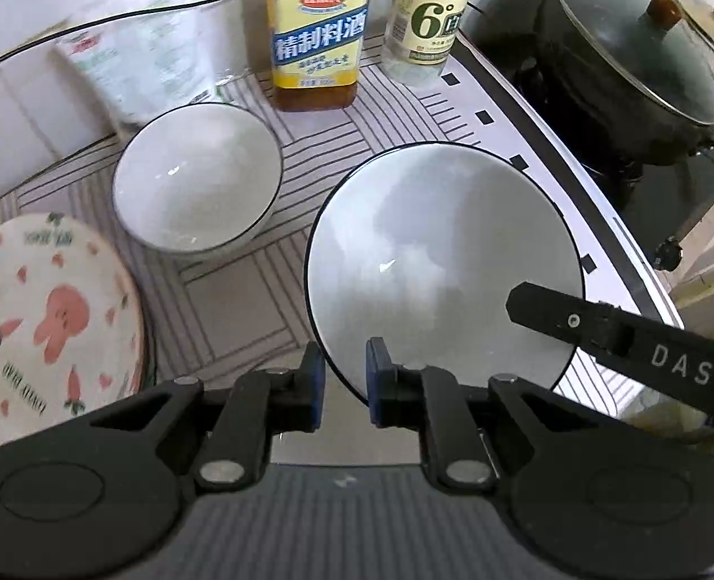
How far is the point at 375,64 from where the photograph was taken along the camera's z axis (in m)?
0.383

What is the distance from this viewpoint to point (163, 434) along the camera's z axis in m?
0.070

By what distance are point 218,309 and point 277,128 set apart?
0.543 ft

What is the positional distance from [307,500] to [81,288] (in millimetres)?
277

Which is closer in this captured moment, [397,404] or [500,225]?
[397,404]

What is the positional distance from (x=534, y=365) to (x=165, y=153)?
27.6 centimetres

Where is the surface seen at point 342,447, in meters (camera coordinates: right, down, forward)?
(-0.009, 0.107, 0.271)

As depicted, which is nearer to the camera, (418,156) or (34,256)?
(418,156)

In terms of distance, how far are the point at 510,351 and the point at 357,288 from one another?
0.072 m

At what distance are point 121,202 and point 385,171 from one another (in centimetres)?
18.4

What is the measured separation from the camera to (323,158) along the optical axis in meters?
0.338

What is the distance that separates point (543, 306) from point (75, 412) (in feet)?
0.949

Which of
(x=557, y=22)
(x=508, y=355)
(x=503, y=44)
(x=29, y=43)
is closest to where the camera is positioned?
(x=508, y=355)

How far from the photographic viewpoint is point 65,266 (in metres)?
0.257

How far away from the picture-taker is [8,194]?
0.288m

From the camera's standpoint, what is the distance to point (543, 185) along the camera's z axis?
14.25 inches

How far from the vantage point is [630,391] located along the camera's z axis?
0.312 metres

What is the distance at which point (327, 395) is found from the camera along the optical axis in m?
0.281

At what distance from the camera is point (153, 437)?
6.8cm

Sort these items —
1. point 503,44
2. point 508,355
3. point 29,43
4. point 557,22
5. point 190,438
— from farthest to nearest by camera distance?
point 503,44
point 557,22
point 29,43
point 508,355
point 190,438

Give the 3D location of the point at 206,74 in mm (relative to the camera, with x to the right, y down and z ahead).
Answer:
(-116, -166, 281)

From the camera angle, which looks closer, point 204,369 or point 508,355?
point 508,355

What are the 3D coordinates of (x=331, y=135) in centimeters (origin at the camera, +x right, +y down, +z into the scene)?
(-2.1, -13.3, 34.7)
